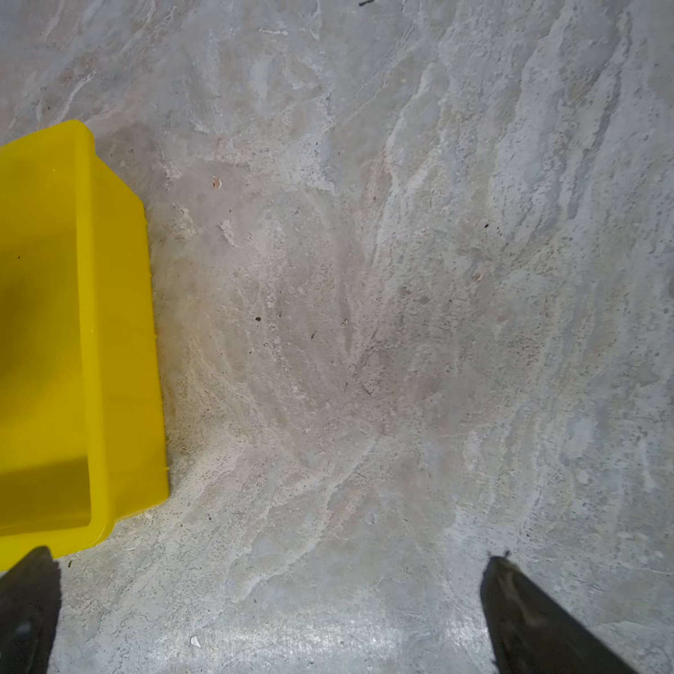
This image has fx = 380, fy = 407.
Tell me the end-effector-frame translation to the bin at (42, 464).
18.5 centimeters left / 11.1 centimeters down / 16.0 centimeters forward
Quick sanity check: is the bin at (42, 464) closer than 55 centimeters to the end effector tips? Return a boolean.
true
